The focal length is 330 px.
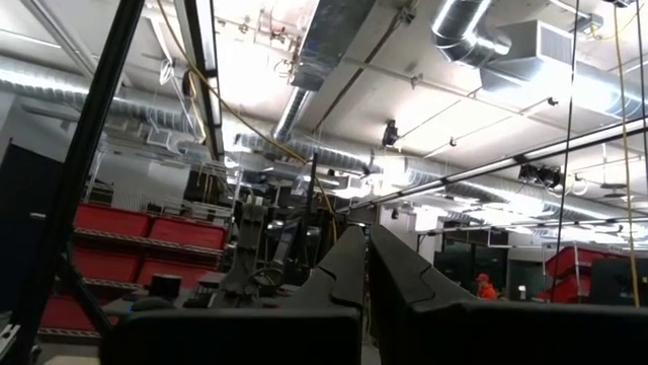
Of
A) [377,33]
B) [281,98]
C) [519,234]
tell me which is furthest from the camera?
[519,234]

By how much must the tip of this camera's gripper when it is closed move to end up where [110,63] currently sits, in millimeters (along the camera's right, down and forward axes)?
(-473, -277, 590)

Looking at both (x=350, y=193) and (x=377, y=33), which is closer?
(x=377, y=33)

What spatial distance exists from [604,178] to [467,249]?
6.731 feet

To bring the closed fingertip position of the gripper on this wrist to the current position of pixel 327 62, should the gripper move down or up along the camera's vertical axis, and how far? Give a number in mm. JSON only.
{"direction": "up", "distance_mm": 1071}

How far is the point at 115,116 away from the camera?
447.8 cm

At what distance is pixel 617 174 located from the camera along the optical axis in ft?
14.392

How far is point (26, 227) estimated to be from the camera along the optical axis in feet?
8.634

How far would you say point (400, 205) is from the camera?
17.710 feet

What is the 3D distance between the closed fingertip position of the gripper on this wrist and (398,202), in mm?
5409

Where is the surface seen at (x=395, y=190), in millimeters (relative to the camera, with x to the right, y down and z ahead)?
(1112, 94, 5391)

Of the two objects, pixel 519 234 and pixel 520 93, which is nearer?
pixel 520 93

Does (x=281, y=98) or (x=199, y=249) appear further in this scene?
(x=281, y=98)

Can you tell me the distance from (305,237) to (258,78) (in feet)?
9.458

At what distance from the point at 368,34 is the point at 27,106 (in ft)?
15.319

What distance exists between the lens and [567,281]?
3.531 metres

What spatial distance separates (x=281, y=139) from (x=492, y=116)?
2646 mm

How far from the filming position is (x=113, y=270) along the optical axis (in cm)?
231.0

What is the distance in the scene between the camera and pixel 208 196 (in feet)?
16.465

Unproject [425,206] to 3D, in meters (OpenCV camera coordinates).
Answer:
(1.589, 0.354, 5.321)

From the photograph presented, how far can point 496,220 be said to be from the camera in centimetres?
521.1

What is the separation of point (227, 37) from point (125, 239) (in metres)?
2.028

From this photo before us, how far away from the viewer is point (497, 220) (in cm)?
521.2

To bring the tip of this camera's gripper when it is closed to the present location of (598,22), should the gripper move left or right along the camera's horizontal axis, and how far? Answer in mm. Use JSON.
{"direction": "right", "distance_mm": 1977}

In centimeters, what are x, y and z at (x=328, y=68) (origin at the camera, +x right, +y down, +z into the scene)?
(1.2, -102.4, 292.0)

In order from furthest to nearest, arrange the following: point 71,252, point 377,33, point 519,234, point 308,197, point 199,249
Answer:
point 519,234, point 377,33, point 199,249, point 308,197, point 71,252

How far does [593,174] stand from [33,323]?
571.5cm
